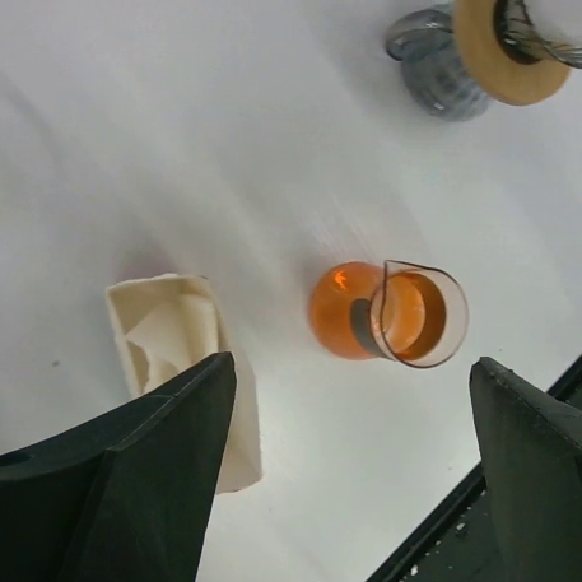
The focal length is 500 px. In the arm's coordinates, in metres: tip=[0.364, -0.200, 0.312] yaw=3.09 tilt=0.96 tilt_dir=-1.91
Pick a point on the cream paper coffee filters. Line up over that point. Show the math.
Cream paper coffee filters: at (162, 325)
Spot straight below the gripper: (223, 338)
Offset right in the picture ≈ -0.050 m
Offset up in the picture ≈ 0.012 m
Picture right, in the arm's axes = (cos(yaw), sin(yaw)) = (cos(3.09), sin(3.09)) = (-0.999, 0.052)
Picture up, in the arm's axes = (-sin(yaw), cos(yaw)) = (-0.052, -0.999)
Move = offset right × picture right + offset up × picture up = -0.050 × (-0.999, 0.052) + 0.012 × (-0.052, -0.999) = (0.049, -0.015) m
Goal = tip + move = (0.364, -0.200) + (0.049, -0.015) = (0.413, -0.215) m
Length of the move = √(0.049² + (-0.015)²) = 0.051 m
Already lined up (within 0.02 m)? 0.051 ≥ 0.02, so no
